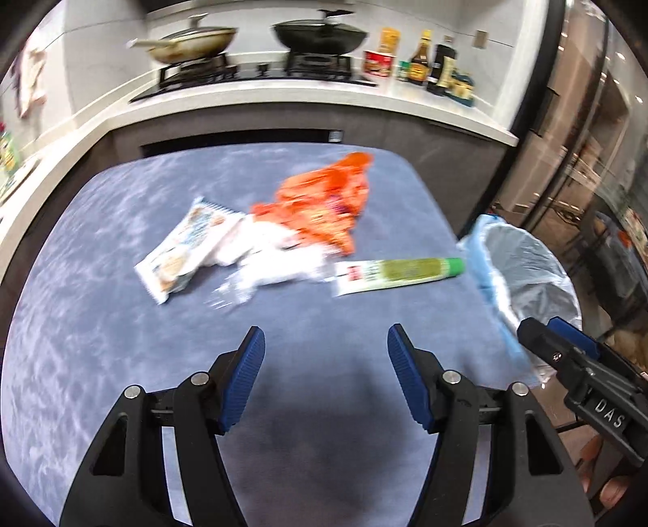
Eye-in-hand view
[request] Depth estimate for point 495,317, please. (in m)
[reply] 0.226 metres
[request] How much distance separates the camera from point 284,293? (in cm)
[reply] 22.2 centimetres
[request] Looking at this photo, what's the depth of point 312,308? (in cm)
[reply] 21.6 centimetres
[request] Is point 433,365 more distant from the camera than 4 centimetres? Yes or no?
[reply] yes
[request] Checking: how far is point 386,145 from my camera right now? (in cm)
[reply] 65.5 centimetres
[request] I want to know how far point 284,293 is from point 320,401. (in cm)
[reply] 10.0 centimetres
